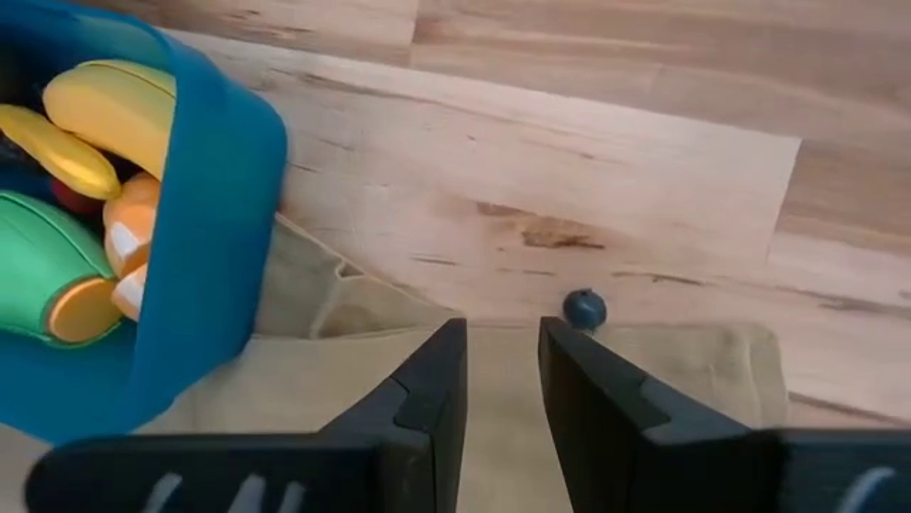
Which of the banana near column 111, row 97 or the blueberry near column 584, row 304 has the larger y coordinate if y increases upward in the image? the banana
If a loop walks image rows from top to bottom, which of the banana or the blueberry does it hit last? the blueberry
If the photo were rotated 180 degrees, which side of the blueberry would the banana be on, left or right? right
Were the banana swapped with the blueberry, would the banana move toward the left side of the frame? no
